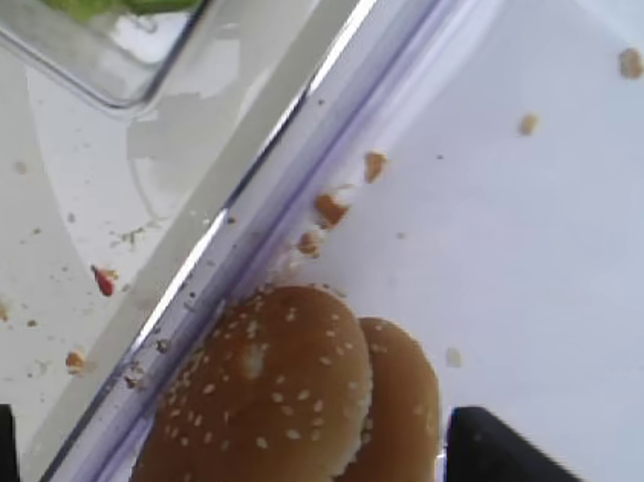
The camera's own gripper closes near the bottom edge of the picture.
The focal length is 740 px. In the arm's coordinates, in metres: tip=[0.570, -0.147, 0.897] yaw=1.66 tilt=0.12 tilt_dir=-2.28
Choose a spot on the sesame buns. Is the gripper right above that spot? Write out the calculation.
Sesame buns: at (282, 452)
Spot straight below the gripper: (254, 297)
Offset right in the image ≈ 0.008 m
Offset up in the image ≈ -0.019 m
Image right, in the arm's axes = (cos(yaw), sin(yaw)) = (cos(1.66), sin(1.66)) = (-0.089, 0.996)
Image up, in the arm's axes = (-sin(yaw), cos(yaw)) = (-0.996, -0.089)
Move = offset right * image right + offset up * image up = 0.008 * (-0.089, 0.996) + (-0.019) * (-0.996, -0.089) = (0.018, 0.010) m
New position = tip + move = (0.570, -0.147) + (0.018, 0.010) = (0.588, -0.137) m
Length of the move = sqrt(0.018^2 + 0.010^2) = 0.021 m
Lined up (within 0.02 m)? 0.021 >= 0.02, so no
